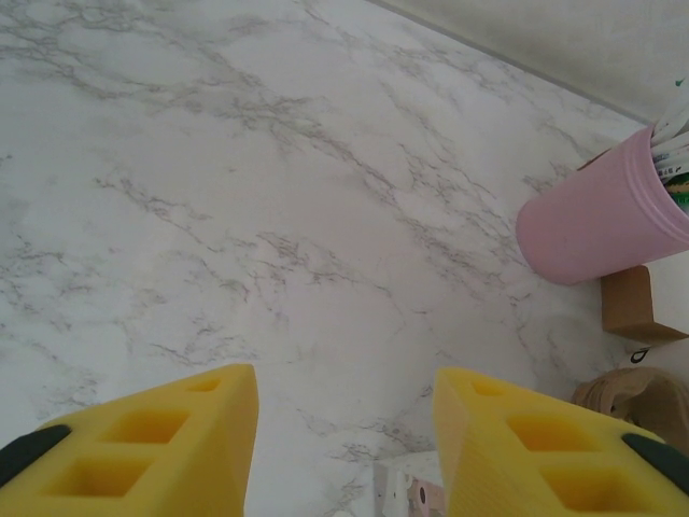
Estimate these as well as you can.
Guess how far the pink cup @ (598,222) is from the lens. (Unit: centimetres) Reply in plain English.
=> From the lens, the pink cup @ (598,222) is about 36.6 centimetres away.
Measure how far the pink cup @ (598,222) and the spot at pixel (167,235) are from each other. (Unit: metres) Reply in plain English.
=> The distance separating the pink cup @ (598,222) and the spot at pixel (167,235) is roughly 0.371 metres.
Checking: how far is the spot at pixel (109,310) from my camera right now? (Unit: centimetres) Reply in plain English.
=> The spot at pixel (109,310) lies at roughly 31.9 centimetres from the camera.
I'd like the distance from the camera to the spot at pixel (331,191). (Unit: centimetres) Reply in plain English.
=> The spot at pixel (331,191) is at a depth of 40.6 centimetres.
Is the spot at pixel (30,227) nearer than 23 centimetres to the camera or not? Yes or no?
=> no
